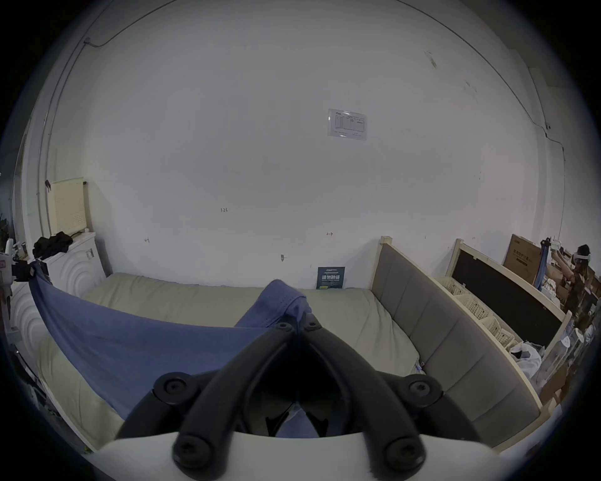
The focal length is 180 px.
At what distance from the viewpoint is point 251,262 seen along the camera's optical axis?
1.064 metres

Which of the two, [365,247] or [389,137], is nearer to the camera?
[389,137]

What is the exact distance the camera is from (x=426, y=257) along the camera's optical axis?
114.4cm

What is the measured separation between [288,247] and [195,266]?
64.7 cm

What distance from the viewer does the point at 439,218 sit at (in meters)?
1.031

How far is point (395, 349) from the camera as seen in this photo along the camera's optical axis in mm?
578

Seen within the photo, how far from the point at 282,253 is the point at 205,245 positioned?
48.5cm

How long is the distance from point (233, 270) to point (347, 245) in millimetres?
730

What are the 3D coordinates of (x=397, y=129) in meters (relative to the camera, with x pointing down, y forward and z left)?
(-0.655, 0.816, -0.572)

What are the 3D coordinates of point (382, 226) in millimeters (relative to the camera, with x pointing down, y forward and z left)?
(-91, 1030, -511)

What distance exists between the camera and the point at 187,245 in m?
1.000

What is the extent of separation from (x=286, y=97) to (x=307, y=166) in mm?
406

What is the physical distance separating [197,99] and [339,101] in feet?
2.639

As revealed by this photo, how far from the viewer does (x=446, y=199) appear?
981 millimetres

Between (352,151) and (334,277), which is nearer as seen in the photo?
(352,151)

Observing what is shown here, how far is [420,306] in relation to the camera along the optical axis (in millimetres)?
588

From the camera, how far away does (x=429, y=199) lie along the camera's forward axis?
3.213 feet

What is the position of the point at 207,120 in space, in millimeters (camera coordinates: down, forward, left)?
(-669, 750, 516)

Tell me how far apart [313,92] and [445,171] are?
1.006 metres

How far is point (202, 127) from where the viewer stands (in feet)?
2.506
